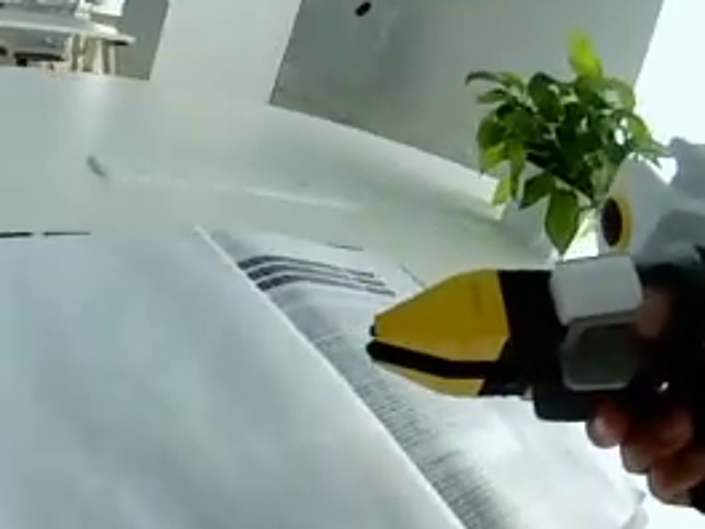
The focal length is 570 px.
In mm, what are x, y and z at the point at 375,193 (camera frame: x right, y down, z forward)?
(33, -93, 747)

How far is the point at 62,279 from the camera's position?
26.6 centimetres

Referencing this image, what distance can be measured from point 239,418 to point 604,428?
0.154 m

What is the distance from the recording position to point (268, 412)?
0.233m

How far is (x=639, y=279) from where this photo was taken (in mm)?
187

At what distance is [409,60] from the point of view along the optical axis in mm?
3120

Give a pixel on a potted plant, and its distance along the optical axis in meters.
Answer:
(564, 134), 0.850 meters

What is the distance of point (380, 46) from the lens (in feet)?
10.634

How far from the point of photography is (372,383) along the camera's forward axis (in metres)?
0.284

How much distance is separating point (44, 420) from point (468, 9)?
318.9 centimetres

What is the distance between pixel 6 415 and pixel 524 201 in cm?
83.1

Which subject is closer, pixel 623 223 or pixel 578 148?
pixel 623 223

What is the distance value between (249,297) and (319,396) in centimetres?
8.1

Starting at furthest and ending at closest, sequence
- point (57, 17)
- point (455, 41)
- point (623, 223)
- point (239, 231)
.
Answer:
point (455, 41), point (57, 17), point (239, 231), point (623, 223)

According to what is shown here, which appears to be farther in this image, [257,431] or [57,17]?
[57,17]

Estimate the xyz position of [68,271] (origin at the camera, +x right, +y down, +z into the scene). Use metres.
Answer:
(-0.150, -0.001, 0.274)

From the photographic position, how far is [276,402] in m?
0.241

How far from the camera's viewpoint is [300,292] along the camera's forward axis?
338 mm
